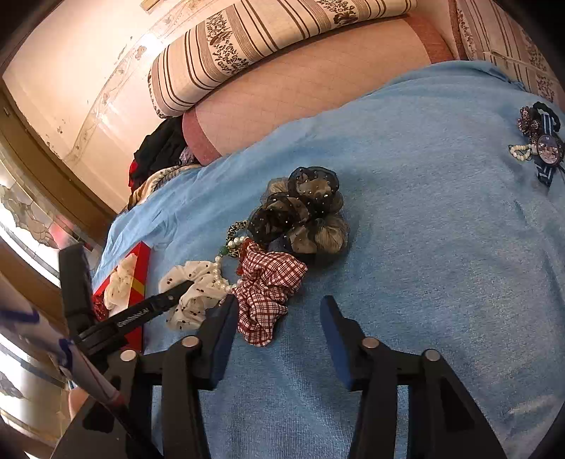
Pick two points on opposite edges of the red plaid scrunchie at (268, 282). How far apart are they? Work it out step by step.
Real span: about 7.2 cm
Edge pixels: (239, 332), (278, 252)
Span in the image = sqrt((278 - 239)^2 + (332 - 252)^2) = 89 px
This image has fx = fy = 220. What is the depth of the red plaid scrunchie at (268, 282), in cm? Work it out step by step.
Depth = focal length * real span / span in the image = 220 * 7.2 / 89 = 17.8 cm
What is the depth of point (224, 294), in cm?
21.8
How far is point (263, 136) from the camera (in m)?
0.497
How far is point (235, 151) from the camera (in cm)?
51.5
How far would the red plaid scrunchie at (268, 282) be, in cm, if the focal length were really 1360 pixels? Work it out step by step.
Depth = focal length * real span / span in the image = 1360 * 7.2 / 89 = 110.0 cm
